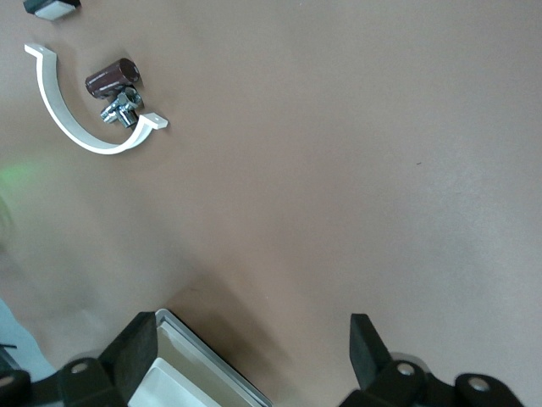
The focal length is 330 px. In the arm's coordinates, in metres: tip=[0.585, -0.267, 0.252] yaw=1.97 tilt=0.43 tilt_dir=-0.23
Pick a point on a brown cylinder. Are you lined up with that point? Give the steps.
Brown cylinder: pixel (112, 75)
Going straight down, the gripper lands at: (320, 171)
Offset right in the picture ≈ -0.246 m
Offset up in the picture ≈ 0.109 m
Picture right, in the arm's axes = (cos(yaw), sin(yaw)) = (cos(1.97), sin(1.97)) = (-0.389, 0.921)
Picture up, in the arm's axes = (-sin(yaw), cos(yaw)) = (-0.921, -0.389)
Move = offset right × picture right + offset up × picture up = -0.246 × (-0.389, 0.921) + 0.109 × (-0.921, -0.389) = (-0.005, -0.269) m
Target = tip + move = (0.585, -0.267) + (-0.005, -0.269) = (0.580, -0.536) m
Distance to move = √((-0.005)² + (-0.269)²) = 0.269 m
Lined up (within 0.02 m)? 0.269 ≥ 0.02, so no
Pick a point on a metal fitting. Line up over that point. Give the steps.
Metal fitting: pixel (121, 108)
Going straight down, the gripper lands at: (320, 171)
Offset right in the picture ≈ -0.251 m
Offset up in the picture ≈ 0.070 m
Picture right, in the arm's axes = (cos(yaw), sin(yaw)) = (cos(1.97), sin(1.97)) = (-0.389, 0.921)
Picture up, in the arm's axes = (-sin(yaw), cos(yaw)) = (-0.921, -0.389)
Move = offset right × picture right + offset up × picture up = -0.251 × (-0.389, 0.921) + 0.070 × (-0.921, -0.389) = (0.033, -0.258) m
Target = tip + move = (0.585, -0.267) + (0.033, -0.258) = (0.618, -0.525) m
Distance to move = √(0.033² + (-0.258)²) = 0.260 m
Lined up before the move (within 0.02 m)? 0.260 ≥ 0.02, so no
